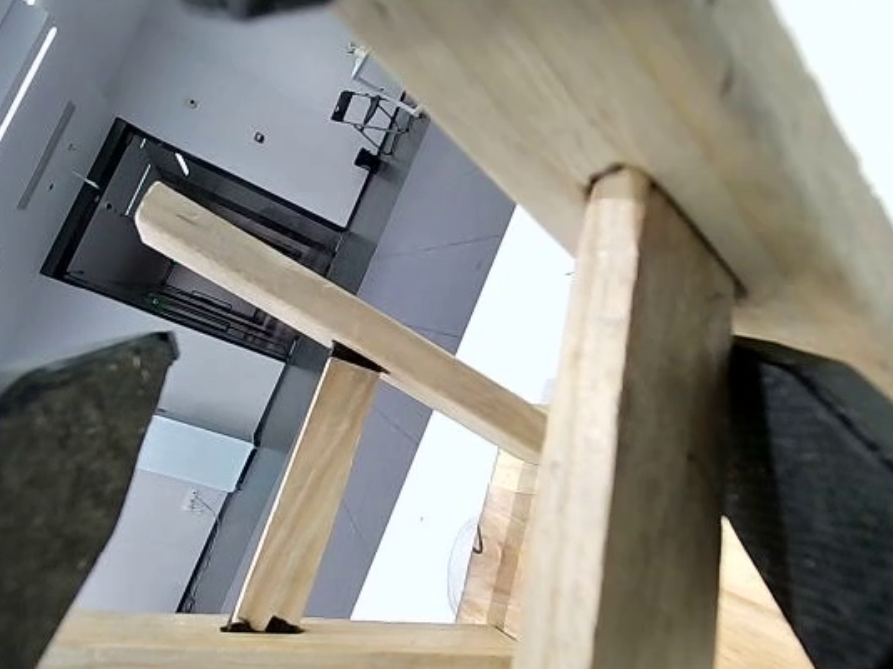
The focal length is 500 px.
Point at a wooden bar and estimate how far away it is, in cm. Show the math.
Position in the image: (226, 254)
Opposite edges: (332, 343), (358, 298)
Span in pixels = √((358 - 332)² + (343 - 298)²) = 52 px
Physical span ≈ 1.9 cm
Depth = focal length · physical span / span in pixels = 500 · 1.9 / 52 = 18.3 cm
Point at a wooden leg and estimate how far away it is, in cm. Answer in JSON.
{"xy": [626, 519], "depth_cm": 6.0}
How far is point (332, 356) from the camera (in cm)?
20.1
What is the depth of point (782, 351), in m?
0.077
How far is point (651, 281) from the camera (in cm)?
6.7
